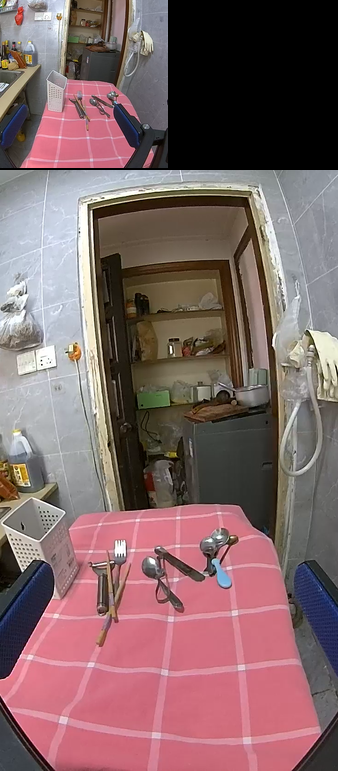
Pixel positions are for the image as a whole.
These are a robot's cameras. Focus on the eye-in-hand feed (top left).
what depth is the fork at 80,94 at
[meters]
0.619 m.
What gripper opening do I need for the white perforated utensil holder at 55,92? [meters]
0.075 m.
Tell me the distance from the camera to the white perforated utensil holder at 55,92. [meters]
0.432 m.
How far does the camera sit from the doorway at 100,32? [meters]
2.183 m.
